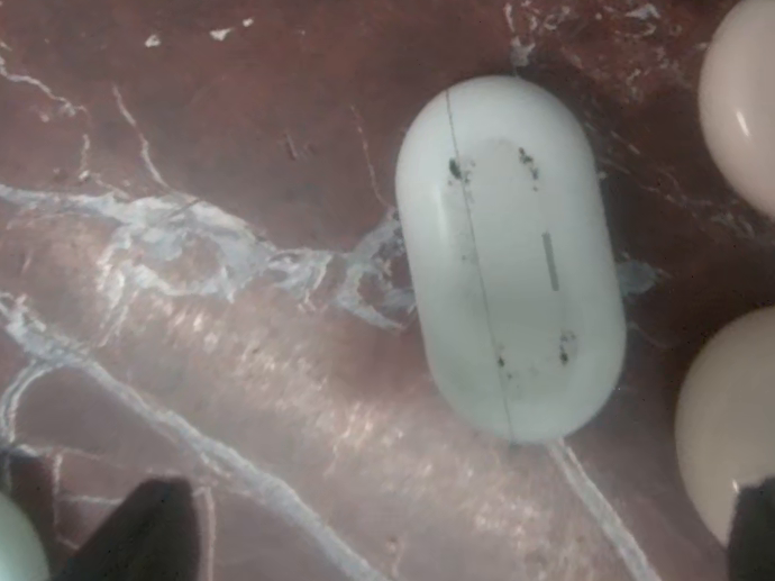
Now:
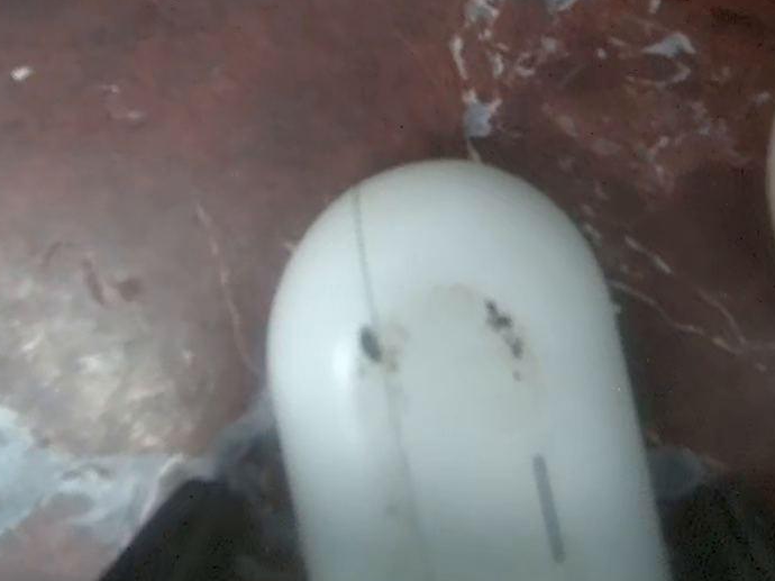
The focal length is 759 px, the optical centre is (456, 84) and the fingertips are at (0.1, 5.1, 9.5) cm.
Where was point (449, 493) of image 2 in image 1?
[496, 251]
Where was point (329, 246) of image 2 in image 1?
[432, 118]
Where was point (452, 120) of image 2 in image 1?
[504, 55]
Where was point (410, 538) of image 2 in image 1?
[474, 274]
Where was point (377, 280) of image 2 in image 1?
[459, 136]
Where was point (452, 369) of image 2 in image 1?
[499, 184]
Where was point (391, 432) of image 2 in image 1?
[465, 216]
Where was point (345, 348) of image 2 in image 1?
[440, 171]
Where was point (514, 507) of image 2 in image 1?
[532, 260]
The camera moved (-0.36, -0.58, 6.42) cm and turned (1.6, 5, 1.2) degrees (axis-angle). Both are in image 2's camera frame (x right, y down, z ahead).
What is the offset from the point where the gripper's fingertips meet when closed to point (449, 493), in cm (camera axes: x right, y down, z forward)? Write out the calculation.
In image 1: (496, 251)
Lens distortion: small
Without the rotation = (496, 251) rotated by (-1.6, -5, -1.2) degrees = (433, 273)
Disparity in y = 273 - 493 = -220 px
Pixels from centre = 273 - 84 = 189 px
Depth = (focal length * move down - pixels from centre * move ahead) / disparity = (759 * (-0.58) - 189 * 6.42) / (-220) = (-440.22 - 1213.38) / (-220) = -1653.6 / (-220) = 7.5 cm
Right of the camera ≈ -0.1 cm
Down from the camera ≈ 3.8 cm
From the fingertips = (right, down, depth) - fingertips = (-0.1, 3.8, 7.5) - (0.1, 5.1, 9.5) = (-0.2, -1.3, -2.0) cm
Is that point where the fingertips would close? no
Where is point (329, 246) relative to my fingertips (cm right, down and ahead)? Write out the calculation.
In image 1: (432, 118)
Lens distortion: small
Without the rotation = (432, 118) rotated by (-1.6, -5, -1.2) degrees = (366, 141)
Disparity in y = 141 - 246 = -105 px
Pixels from centre = 141 - 84 = 57 px
Depth = (focal length * move down - pixels from centre * move ahead) / disparity = (759 * (-0.58) - 57 * 6.42) / (-105) = (-440.22 - 365.94) / (-105) = -806.16 / (-105) = 7.7 cm
Right of the camera = (x - centre x) * depth / focal length = (329 - 456) * 7.7 / 759 = -1.3 cm
Down from the camera = (y - centre y) * depth / focal length = (246 - 84) * 7.7 / 759 = 1.6 cm
From the fingertips = (right, down, depth) - fingertips = (-1.3, 1.6, 7.7) - (0.1, 5.1, 9.5) = (-1.4, -3.5, -1.8) cm
Is that point where the fingertips would close? no
